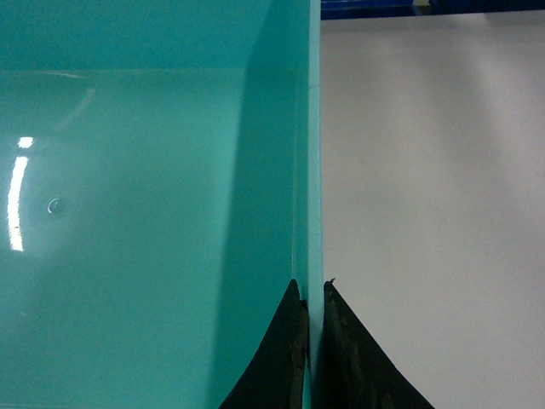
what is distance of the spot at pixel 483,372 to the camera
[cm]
Maybe 24.0 cm.
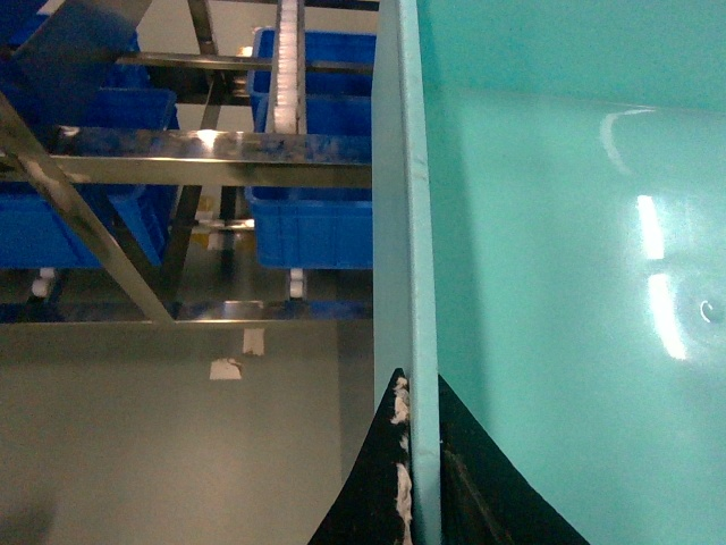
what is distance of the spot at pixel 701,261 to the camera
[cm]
Maybe 20.3 cm.
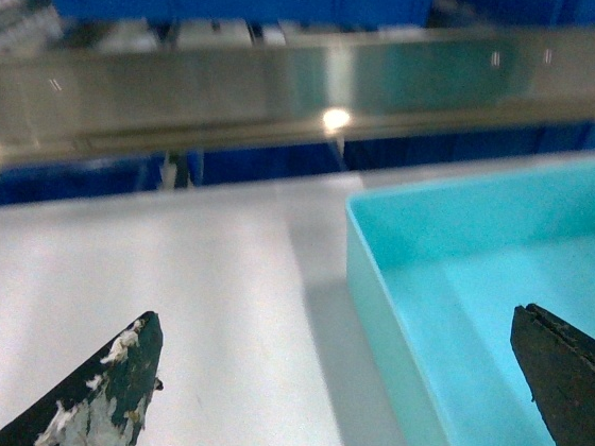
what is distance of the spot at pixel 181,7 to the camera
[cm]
Maybe 50.5 cm.
